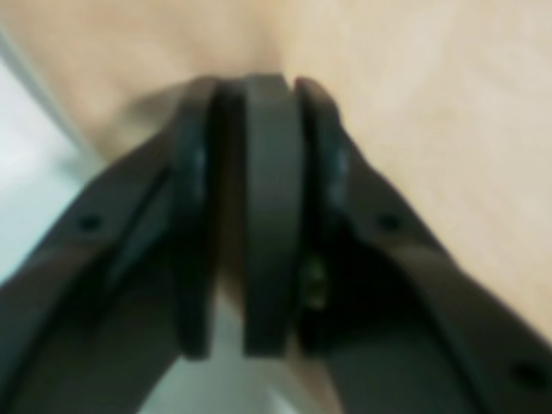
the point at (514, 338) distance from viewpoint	6.9 cm
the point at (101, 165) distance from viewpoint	11.8 cm
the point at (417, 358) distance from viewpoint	7.4 cm
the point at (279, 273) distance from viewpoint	9.2 cm
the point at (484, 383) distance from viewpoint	6.3 cm
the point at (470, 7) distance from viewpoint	12.9 cm
